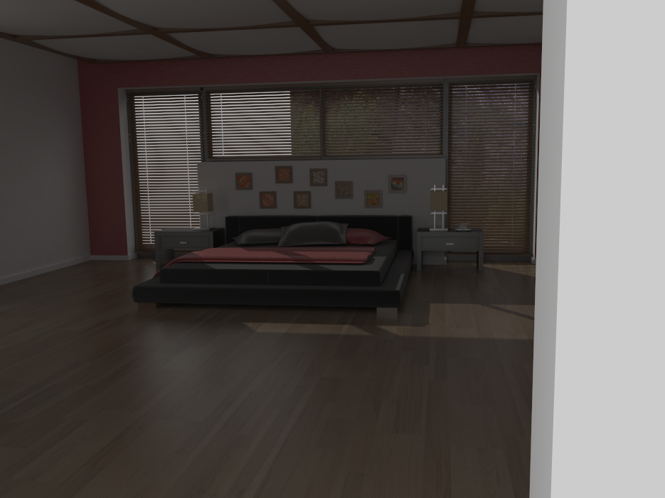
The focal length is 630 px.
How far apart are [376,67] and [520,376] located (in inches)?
182

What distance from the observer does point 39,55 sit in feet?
22.8

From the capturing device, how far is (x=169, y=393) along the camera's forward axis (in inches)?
127

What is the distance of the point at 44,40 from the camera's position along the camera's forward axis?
6.11m

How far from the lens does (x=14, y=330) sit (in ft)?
14.9

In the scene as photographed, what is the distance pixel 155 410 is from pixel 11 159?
4.61 m

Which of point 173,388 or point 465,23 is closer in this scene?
point 173,388

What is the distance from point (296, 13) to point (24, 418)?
143 inches

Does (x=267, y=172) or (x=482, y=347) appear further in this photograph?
(x=267, y=172)

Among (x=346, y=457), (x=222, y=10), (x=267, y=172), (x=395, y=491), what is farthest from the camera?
(x=267, y=172)

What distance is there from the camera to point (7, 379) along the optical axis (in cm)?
348

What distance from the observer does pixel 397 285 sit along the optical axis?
4.98 metres

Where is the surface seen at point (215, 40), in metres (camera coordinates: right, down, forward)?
(-1.12, -2.00, 6.04)

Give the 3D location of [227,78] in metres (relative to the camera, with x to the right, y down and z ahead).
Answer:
(-1.22, -2.00, 7.40)

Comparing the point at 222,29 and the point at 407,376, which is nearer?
the point at 407,376

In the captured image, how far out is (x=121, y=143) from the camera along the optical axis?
25.3ft

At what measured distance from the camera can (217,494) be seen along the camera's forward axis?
222 cm

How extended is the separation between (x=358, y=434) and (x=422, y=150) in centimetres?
510

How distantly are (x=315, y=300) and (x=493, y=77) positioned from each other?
12.1 ft

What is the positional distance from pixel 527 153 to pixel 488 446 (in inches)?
206

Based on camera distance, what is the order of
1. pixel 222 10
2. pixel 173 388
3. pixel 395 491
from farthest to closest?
pixel 222 10 → pixel 173 388 → pixel 395 491

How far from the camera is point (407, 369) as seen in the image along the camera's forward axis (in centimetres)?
353

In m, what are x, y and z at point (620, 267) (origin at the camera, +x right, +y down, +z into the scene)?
(0.39, 0.02, 0.84)
